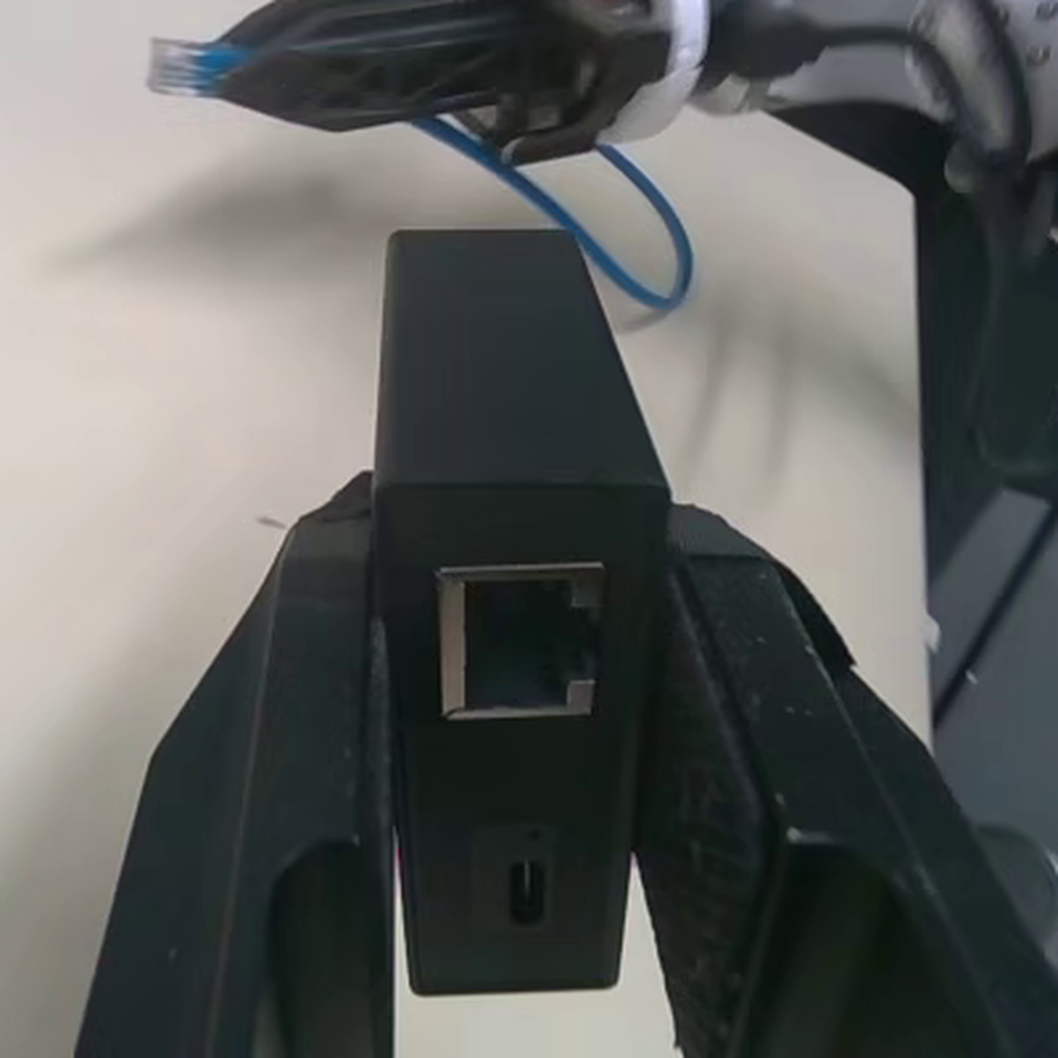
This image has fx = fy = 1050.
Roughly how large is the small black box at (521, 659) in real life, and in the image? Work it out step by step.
Actual size ≈ 7.2 cm
Edges: (521, 233), (521, 988)
Size in the image = 988 − 233 = 755 px
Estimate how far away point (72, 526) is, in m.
0.21
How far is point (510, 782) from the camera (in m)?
0.08
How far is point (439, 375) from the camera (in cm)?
8.4
